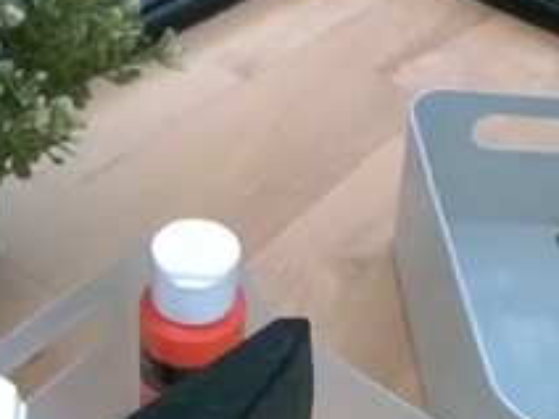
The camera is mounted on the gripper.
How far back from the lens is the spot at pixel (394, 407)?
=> Its depth is about 11.5 in.
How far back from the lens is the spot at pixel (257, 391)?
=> Its depth is about 3.3 in.
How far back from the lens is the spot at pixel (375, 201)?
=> Its depth is about 18.3 in.
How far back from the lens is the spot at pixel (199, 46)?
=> Its depth is about 22.2 in.
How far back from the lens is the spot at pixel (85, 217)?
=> Its depth is about 16.9 in.
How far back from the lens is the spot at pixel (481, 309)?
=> Its depth is about 15.9 in.
